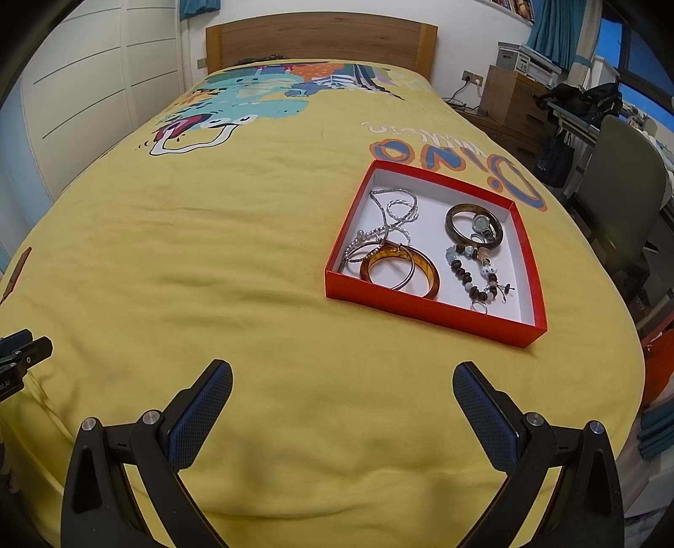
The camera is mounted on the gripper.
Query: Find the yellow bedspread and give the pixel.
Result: (210, 261)
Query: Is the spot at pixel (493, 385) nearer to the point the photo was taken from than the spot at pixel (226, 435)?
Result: No
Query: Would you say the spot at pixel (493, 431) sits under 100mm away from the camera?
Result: Yes
